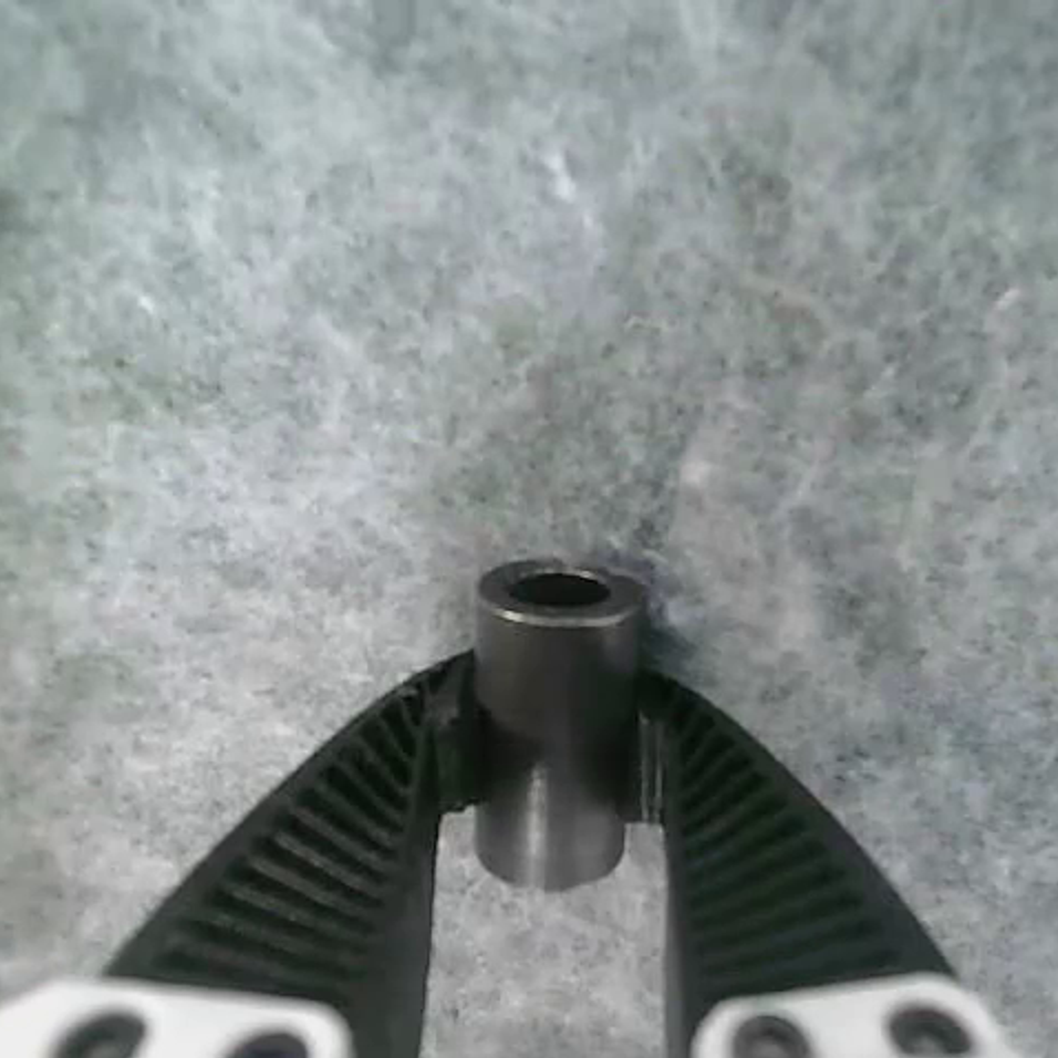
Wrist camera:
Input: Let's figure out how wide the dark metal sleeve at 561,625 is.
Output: It's about 0.017m across.
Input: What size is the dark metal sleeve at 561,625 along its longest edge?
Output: 0.037m or so.
